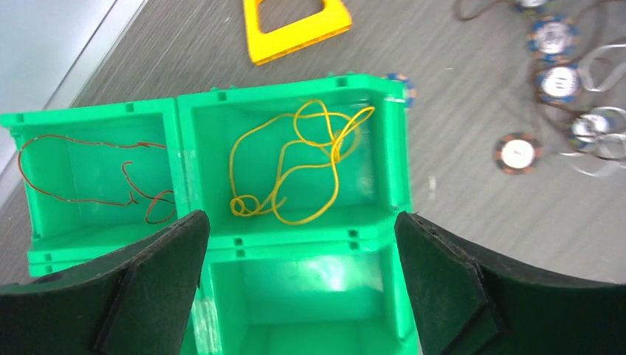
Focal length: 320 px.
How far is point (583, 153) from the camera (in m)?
0.303
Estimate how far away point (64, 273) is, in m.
0.077
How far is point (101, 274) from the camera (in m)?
0.075
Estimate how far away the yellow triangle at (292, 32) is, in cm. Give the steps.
Real span ≈ 8.9 cm
Edge pixels: (246, 32), (342, 32)
Span in the image = 342 − 246 = 96 px
Depth = focal length × real span / span in the image = 320 × 8.9 / 96 = 29.7 cm
